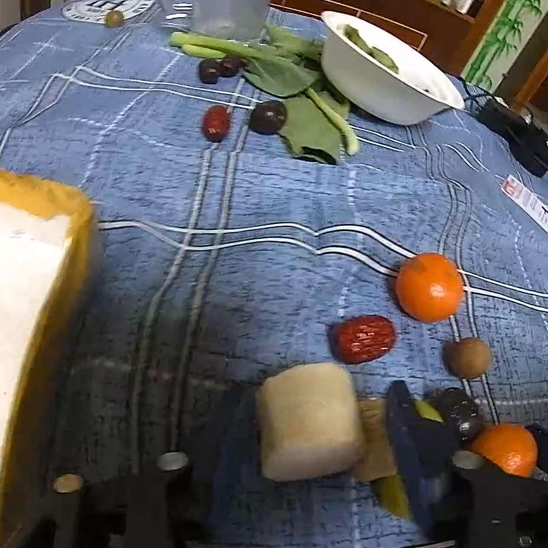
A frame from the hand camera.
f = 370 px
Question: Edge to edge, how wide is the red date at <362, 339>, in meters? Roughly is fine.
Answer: 0.02 meters.

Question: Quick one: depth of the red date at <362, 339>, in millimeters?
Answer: 151 millimeters.

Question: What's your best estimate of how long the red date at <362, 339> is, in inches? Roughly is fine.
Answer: 1 inch.

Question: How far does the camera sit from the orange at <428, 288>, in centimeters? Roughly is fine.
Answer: 17 centimeters.

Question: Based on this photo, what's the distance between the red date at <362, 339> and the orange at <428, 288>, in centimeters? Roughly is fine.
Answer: 4 centimeters.

